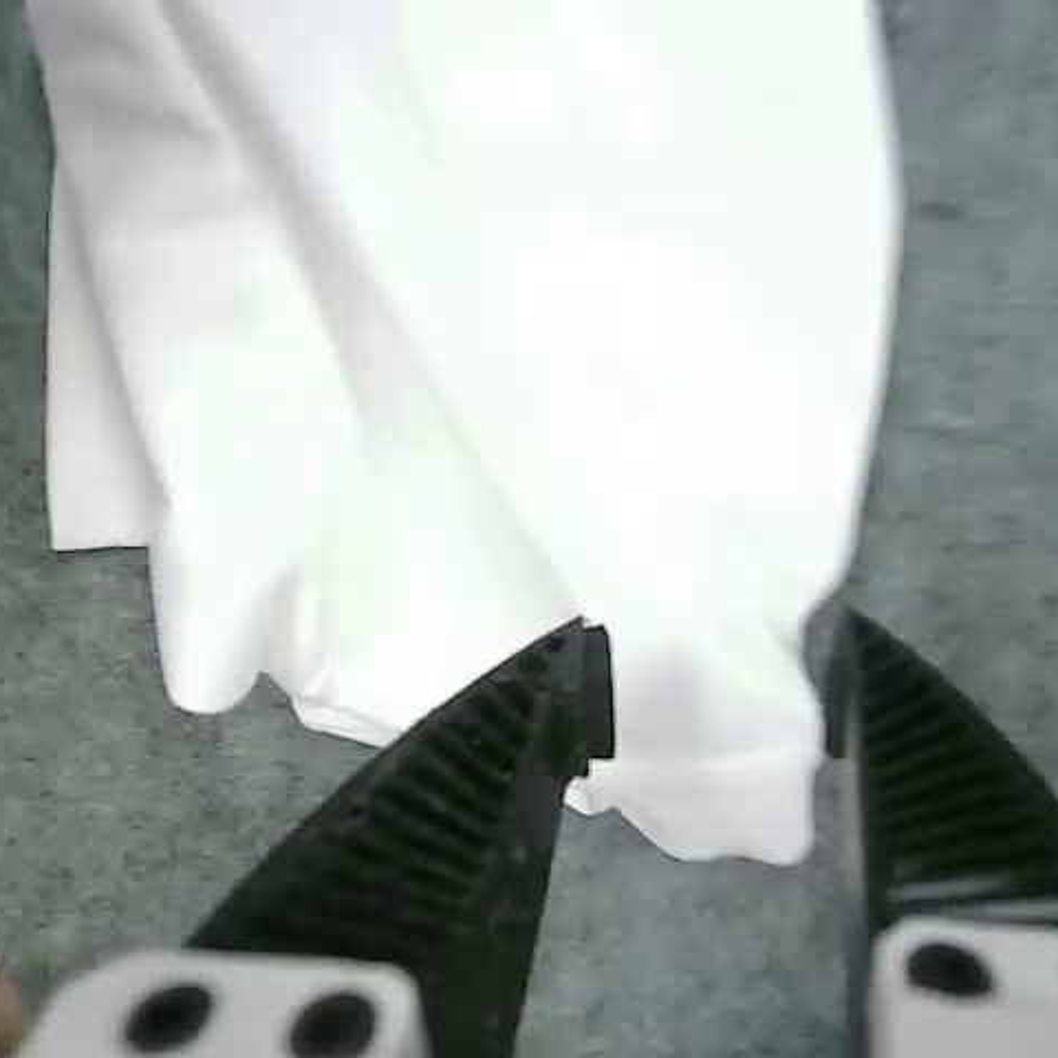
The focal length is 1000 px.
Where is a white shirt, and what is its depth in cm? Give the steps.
Position in the image: (541, 331)
Edge pixels: (47, 432), (873, 432)
Size in pixels = 873 - 47 = 826 px
Physical size ≈ 16.3 cm
Depth = focal length * physical size / size in pixels = 1000 * 16.3 / 826 = 19.7 cm
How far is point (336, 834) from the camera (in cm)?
9.2
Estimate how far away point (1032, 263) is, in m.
0.213
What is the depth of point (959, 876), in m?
0.087
